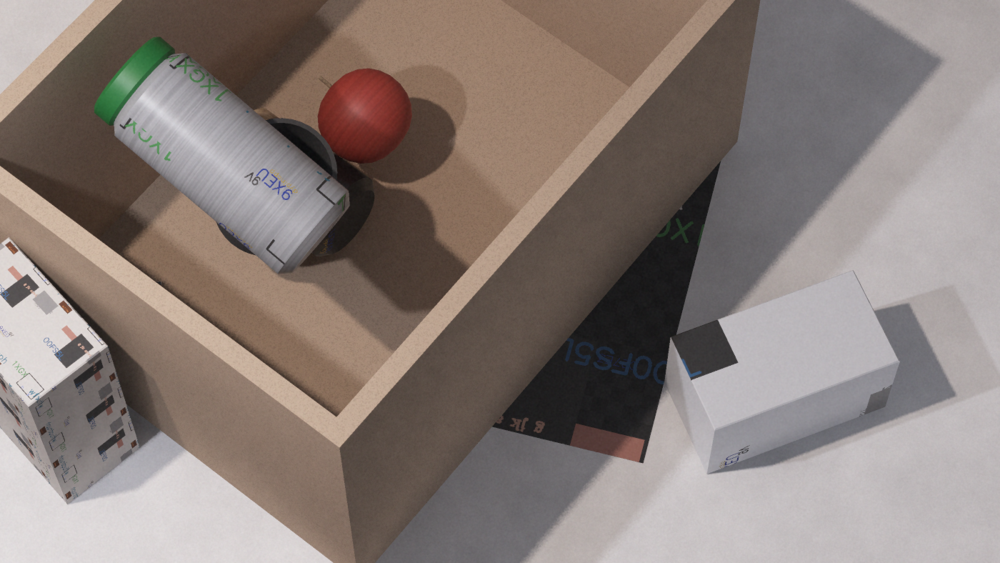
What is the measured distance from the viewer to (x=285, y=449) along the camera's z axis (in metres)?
1.567

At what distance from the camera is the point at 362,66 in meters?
1.847

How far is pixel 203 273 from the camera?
177.9 cm

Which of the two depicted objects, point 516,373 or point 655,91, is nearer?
point 655,91

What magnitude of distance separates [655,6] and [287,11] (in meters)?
0.261

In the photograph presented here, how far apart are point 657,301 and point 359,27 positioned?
288mm

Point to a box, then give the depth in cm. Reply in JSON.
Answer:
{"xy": [57, 383], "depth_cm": 157.6}

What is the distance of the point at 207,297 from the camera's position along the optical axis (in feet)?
5.810

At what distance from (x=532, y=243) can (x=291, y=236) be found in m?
0.141

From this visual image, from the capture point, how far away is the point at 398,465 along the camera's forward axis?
1.609 meters

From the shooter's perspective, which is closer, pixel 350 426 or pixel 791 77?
pixel 350 426

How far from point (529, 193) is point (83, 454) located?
1.144ft

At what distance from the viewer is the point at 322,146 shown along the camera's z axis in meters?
1.659

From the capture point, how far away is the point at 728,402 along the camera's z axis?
166.2 centimetres

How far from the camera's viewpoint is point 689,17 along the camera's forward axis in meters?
1.710

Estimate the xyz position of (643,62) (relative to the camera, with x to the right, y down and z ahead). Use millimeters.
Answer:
(95, -146, 1799)

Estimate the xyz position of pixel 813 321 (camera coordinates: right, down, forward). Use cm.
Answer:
(19.6, 2.5, 168.6)

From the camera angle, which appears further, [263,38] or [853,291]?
[263,38]
